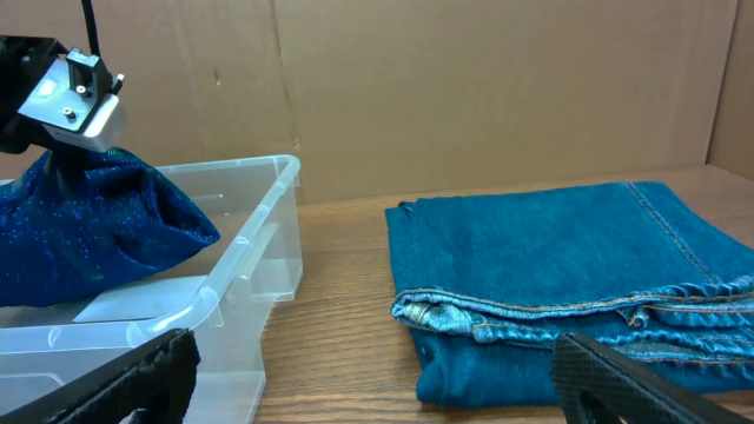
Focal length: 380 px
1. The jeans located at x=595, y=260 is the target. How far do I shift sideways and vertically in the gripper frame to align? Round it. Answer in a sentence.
To line the gripper up with the jeans located at x=595, y=260 in its own frame, it should move 0.19 metres to the right and 0.11 metres down.
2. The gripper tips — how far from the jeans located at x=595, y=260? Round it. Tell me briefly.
Close to 0.31 metres.
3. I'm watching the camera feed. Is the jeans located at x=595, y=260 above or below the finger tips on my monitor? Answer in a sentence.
In the frame, the jeans located at x=595, y=260 is above the finger tips.
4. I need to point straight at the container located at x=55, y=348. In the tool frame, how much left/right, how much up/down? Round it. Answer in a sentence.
Move 0.16 metres to the left and 0.07 metres down.
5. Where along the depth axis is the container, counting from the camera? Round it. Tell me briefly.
0.19 metres from the camera.
